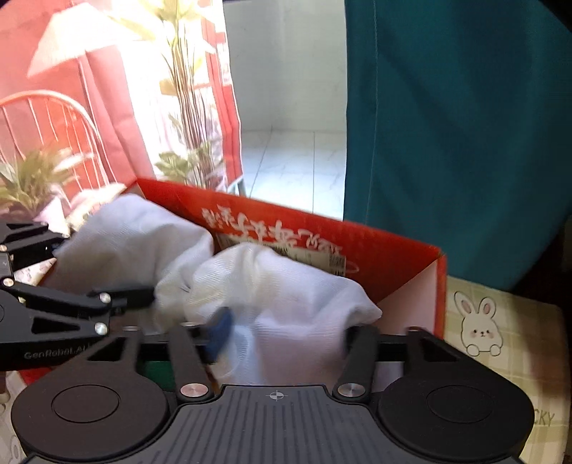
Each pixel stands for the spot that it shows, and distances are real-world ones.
Q1. how far the spot at (272, 70) from the spot at (475, 203)
A1. About 1690 millimeters

Q2. depth of the spot at (103, 265)
A2. About 160 millimeters

Q3. Find out if the spot at (443, 158) is farther than 300 millimeters from the camera
Yes or no?
A3. No

